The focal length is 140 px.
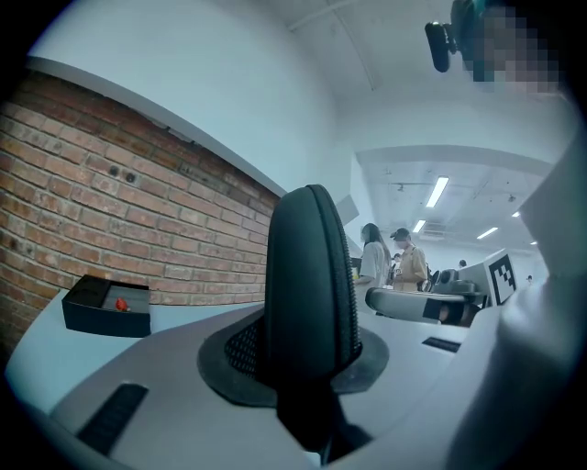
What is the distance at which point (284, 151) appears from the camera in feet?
2.272

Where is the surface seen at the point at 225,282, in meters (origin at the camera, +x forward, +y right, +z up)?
(0.621, -0.329, -0.236)

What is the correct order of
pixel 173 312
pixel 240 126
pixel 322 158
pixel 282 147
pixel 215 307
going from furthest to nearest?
pixel 322 158, pixel 282 147, pixel 215 307, pixel 240 126, pixel 173 312

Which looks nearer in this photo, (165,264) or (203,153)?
(165,264)

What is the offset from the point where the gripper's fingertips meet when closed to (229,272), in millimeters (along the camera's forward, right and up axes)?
(531, -318, -135)

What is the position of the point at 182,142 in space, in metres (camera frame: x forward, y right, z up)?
(0.410, -0.440, 0.368)

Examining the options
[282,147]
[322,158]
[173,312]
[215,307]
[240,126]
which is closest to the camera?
[173,312]

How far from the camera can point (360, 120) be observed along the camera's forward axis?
1096 millimetres

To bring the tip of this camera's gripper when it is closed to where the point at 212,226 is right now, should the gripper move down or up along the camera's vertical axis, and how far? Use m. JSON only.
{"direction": "up", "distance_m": 0.088}

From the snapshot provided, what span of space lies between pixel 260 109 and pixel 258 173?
327 millimetres

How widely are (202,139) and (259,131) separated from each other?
25.9cm

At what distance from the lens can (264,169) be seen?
0.602 meters

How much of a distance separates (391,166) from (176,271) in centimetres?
272.2

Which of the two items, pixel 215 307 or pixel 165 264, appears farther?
pixel 215 307

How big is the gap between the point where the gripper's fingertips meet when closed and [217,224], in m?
0.591

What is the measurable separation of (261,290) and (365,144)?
1.432 m

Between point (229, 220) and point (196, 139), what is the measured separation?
376mm

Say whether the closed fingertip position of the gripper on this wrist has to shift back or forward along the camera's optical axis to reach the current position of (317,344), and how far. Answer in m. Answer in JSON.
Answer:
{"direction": "back", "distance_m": 0.048}

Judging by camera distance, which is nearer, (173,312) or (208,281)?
(173,312)

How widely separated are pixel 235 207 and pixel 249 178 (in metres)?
0.178

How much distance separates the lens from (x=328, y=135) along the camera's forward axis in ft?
3.633

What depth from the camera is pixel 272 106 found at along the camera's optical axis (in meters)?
0.581

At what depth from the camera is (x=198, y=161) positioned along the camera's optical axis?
1.561ft

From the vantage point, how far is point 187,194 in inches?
18.21

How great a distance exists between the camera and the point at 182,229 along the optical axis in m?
0.461

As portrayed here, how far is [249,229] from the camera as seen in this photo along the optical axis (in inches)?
28.49

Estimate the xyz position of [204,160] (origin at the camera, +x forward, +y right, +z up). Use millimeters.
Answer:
(494, -378, 317)
